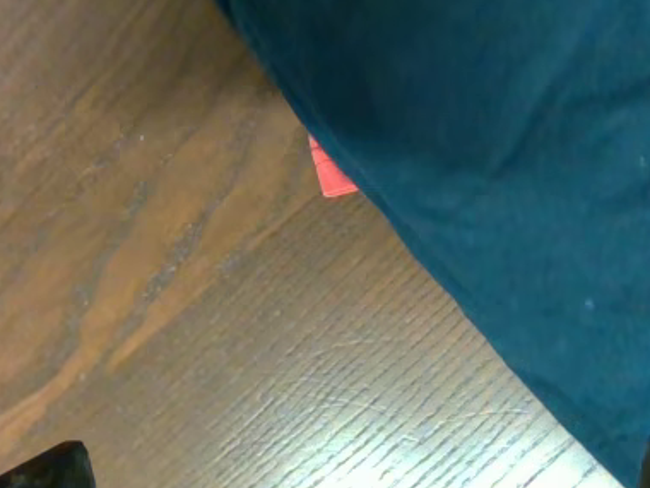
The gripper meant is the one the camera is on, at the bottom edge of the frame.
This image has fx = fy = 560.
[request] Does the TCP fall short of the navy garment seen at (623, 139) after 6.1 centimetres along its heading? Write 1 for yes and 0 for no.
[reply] 1
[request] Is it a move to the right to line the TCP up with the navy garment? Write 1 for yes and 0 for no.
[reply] 1
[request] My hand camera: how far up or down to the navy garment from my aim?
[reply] Up: 3.5 centimetres.
